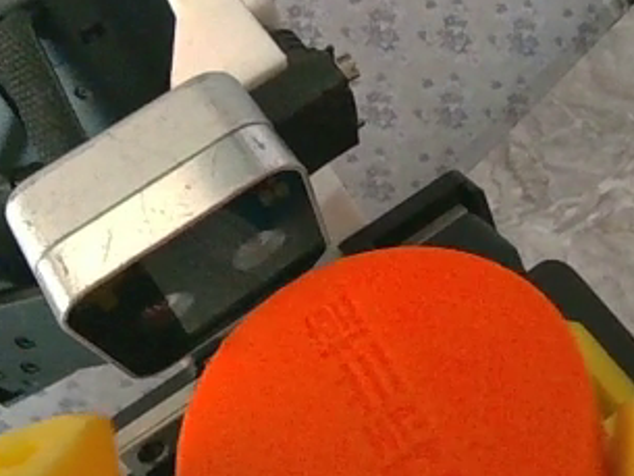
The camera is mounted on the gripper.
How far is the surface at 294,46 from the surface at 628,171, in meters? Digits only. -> 0.628
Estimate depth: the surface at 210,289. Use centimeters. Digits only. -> 13.6
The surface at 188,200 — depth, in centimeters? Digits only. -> 11.7
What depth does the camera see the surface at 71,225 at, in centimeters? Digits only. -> 11.8
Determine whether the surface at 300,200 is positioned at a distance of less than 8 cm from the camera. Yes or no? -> No
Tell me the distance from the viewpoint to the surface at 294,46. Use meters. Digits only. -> 0.143
